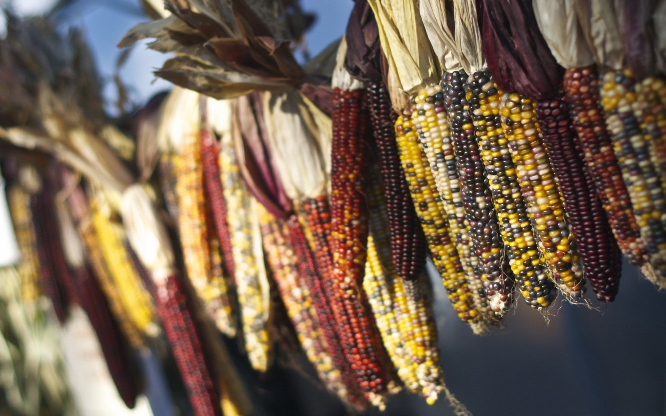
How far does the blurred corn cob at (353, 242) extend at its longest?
roughly 0.188 m

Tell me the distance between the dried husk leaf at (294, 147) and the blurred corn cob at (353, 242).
roughly 0.081 m

